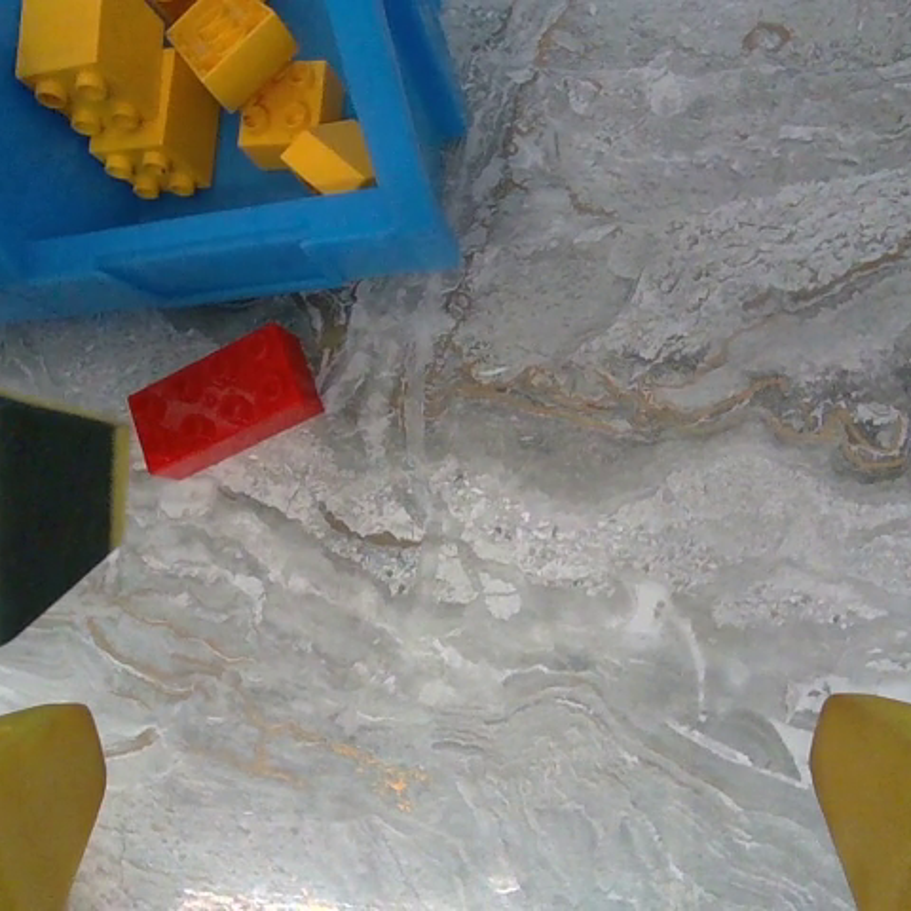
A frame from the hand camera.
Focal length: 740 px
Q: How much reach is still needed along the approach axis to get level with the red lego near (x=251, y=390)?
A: ~17.4 centimeters
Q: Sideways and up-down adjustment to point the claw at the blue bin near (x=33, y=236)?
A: Left 14.1 centimeters, up 3.3 centimeters
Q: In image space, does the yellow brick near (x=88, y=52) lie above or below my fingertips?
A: Above
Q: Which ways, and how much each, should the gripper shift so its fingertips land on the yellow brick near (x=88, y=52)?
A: Left 11.6 centimeters, up 8.9 centimeters, forward 19.7 centimeters
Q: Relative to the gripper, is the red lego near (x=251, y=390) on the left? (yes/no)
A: Yes
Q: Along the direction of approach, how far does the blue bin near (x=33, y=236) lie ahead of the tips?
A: ~18.8 centimeters
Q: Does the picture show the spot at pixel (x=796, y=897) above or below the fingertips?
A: Below
